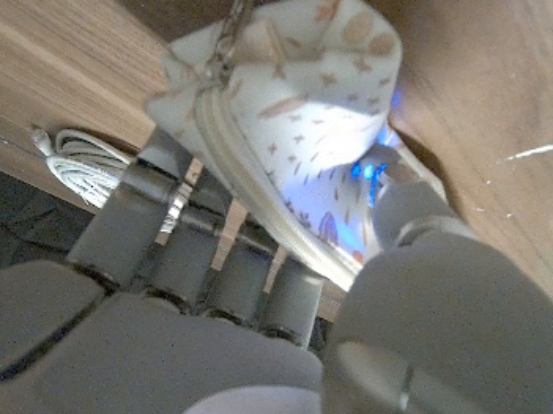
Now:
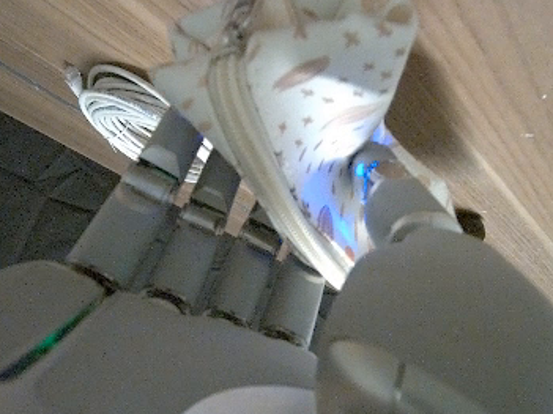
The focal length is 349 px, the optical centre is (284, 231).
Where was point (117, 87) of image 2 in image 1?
[83, 151]
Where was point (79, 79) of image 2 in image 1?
[47, 140]
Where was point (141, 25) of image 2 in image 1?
[103, 102]
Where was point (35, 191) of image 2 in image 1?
[8, 233]
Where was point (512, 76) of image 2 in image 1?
[457, 165]
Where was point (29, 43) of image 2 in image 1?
out of view
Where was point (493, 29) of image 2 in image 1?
[434, 130]
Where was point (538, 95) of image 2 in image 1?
[482, 180]
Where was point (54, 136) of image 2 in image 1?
[26, 180]
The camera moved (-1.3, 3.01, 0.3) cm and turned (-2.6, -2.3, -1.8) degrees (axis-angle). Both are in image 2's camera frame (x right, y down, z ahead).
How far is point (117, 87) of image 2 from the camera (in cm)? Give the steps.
Same point in image 1: (83, 151)
Lens distortion: small, but non-square pixels can throw off triangulation
Depth ~ 27.9 cm
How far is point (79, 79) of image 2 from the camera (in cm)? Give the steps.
Same point in image 1: (47, 140)
Lens distortion: small, but non-square pixels can throw off triangulation
Depth ~ 31.7 cm
